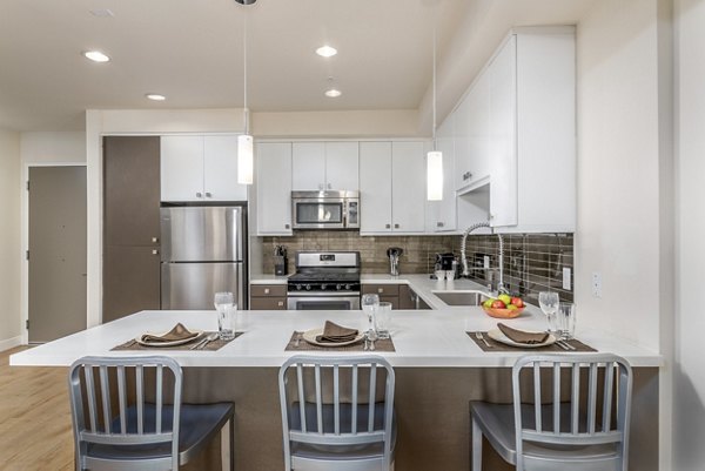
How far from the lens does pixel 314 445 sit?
1.43 m

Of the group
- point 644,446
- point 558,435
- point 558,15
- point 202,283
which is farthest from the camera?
point 202,283

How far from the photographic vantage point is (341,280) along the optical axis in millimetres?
3963

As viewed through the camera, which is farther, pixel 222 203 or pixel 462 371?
pixel 222 203

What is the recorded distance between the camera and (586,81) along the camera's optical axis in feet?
6.49

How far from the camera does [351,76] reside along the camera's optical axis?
3.25 metres

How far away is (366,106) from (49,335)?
4.59 metres

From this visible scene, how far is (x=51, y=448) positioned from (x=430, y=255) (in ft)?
11.7

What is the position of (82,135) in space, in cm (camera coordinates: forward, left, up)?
(506, 323, 120)

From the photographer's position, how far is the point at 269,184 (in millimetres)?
4332

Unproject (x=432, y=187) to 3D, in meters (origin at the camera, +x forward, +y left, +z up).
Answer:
(2.08, -0.40, 0.24)

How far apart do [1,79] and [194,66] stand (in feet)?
5.24

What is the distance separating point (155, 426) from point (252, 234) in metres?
2.79

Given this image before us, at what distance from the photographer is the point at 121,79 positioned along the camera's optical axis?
3279 mm

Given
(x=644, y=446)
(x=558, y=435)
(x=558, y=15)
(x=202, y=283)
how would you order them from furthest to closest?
(x=202, y=283), (x=558, y=15), (x=644, y=446), (x=558, y=435)

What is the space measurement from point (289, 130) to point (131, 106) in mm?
1480

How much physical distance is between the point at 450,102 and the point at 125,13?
2.23 metres

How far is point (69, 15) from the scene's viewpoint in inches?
92.4

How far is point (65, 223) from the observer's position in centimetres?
502

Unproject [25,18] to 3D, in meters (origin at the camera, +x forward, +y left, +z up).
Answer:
(2.37, 1.84, 1.22)

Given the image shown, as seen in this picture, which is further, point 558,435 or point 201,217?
point 201,217

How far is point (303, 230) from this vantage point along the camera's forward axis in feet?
15.0

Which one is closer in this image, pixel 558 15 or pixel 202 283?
pixel 558 15
